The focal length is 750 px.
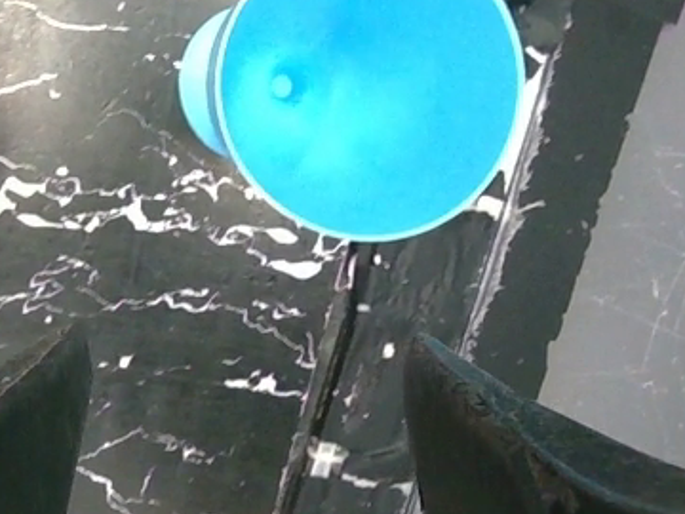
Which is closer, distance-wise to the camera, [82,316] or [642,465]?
[642,465]

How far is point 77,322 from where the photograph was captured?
35.0cm

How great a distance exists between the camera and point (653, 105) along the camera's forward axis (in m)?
0.416

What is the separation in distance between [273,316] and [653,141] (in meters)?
0.226

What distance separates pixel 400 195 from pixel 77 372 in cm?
12.0

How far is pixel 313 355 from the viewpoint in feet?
1.283

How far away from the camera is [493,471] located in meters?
0.095

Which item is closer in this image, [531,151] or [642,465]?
[642,465]

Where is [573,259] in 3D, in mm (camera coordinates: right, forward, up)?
(124, 424, -2)

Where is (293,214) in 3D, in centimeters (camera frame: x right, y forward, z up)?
(-1.3, 20.0, 1.1)

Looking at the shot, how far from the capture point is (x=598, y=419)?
0.457 m

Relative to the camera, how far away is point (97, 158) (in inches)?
13.22

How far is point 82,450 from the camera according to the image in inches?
14.36

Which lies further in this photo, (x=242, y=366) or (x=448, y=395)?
(x=242, y=366)

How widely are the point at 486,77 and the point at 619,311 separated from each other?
10.38 inches

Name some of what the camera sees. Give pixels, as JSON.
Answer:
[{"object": "blue glass", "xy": [370, 84]}]

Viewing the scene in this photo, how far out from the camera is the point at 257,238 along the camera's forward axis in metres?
0.368
